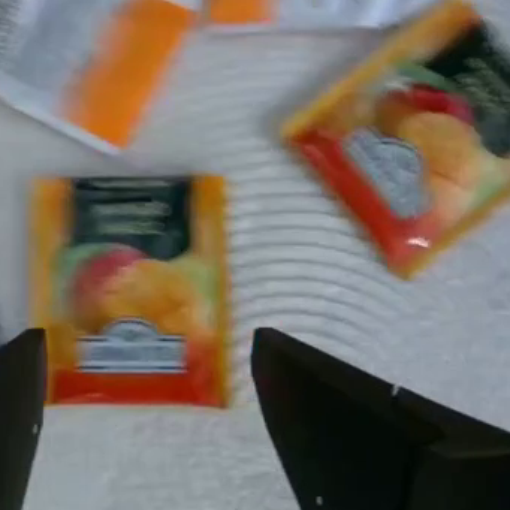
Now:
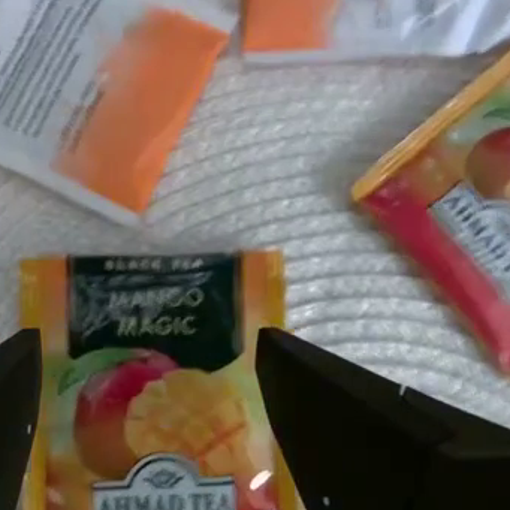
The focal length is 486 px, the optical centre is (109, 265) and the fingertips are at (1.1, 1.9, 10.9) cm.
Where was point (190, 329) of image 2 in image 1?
[153, 230]
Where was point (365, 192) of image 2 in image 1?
[293, 132]
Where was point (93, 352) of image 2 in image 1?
[83, 244]
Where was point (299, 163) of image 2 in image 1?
[246, 111]
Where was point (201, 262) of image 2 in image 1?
[163, 184]
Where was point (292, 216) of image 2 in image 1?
[236, 150]
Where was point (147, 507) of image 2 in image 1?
[117, 354]
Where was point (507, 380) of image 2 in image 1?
[393, 275]
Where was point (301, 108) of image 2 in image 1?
[250, 68]
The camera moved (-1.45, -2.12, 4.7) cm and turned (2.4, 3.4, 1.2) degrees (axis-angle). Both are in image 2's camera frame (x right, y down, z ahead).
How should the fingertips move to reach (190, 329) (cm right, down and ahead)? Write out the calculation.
Match in image 1: (153, 230)
Lens distortion: small
With the camera's turn undone = (153, 230) rotated by (-2.4, -3.4, -1.2) degrees = (123, 250)
Shift in y = 250 − 329 = -79 px
Pixels from centre = 250 − 265 = -15 px
Depth = (focal length × move down − pixels from centre × move ahead) ÷ shift = (486 × (-2.12) − (-15) × 4.7) ÷ (-79) = (-1030.32 − (-70.5)) ÷ (-79) = -959.82 ÷ (-79) = 12.1 cm
Right of the camera = (x − centre x) × depth ÷ focal length = (190 − 109) × 12.1 ÷ 486 = 2.0 cm
Down from the camera = (y − centre y) × depth ÷ focal length = (329 − 265) × 12.1 ÷ 486 = 1.6 cm
Offset = (right, down, depth) − fingertips = (2.0, 1.6, 12.1) − (1.1, 1.9, 10.9) = (0.9, -0.3, 1.2) cm
Between the fingers? maybe
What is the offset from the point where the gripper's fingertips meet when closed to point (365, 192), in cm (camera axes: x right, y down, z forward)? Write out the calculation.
Match in image 1: (293, 132)
Lens distortion: small
With the camera's turn undone = (293, 132) rotated by (-2.4, -3.4, -1.2) degrees = (256, 153)
Shift in x = 256 − 365 = -109 px
Pixels from centre = 256 − 109 = 147 px
Depth = (focal length × move right − pixels from centre × move ahead) ÷ shift = (486 × (-1.45) − 147 × 4.7) ÷ (-109) = (-704.7 − 690.9) ÷ (-109) = -1395.6 ÷ (-109) = 12.8 cm
Right of the camera = (x − centre x) × depth ÷ focal length = (365 − 109) × 12.8 ÷ 486 = 6.7 cm
Down from the camera = (y − centre y) × depth ÷ focal length = (192 − 265) × 12.8 ÷ 486 = -1.9 cm
Offset = (right, down, depth) − fingertips = (6.7, -1.9, 12.8) − (1.1, 1.9, 10.9) = (5.6, -3.8, 1.9) cm
Between the fingers? no
